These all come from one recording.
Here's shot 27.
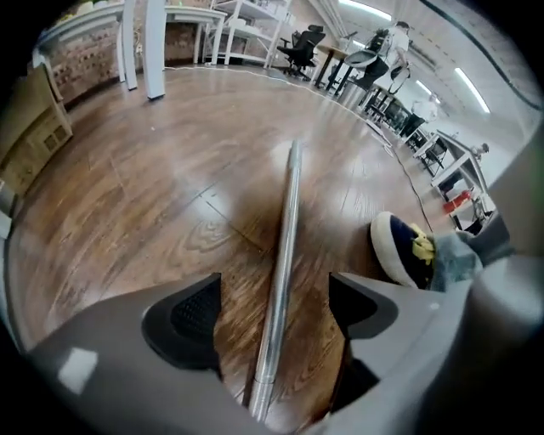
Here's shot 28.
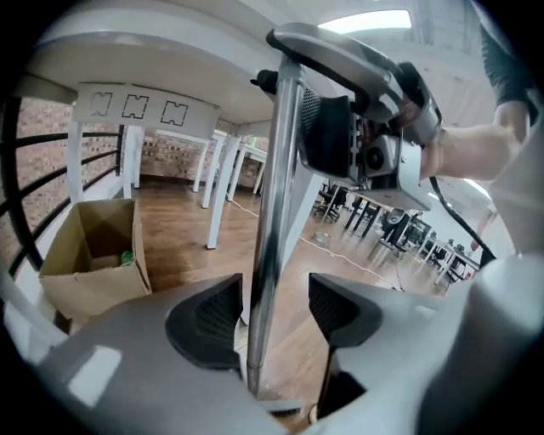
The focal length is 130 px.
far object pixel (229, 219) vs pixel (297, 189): Pixel (229, 219)
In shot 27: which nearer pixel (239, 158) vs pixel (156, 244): Pixel (156, 244)
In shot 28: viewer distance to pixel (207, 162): 1643 millimetres
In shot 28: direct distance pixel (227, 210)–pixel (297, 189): 1209 millimetres
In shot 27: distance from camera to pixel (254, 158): 214 millimetres
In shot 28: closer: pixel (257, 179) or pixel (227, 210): Pixel (227, 210)
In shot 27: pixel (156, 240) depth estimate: 116 millimetres
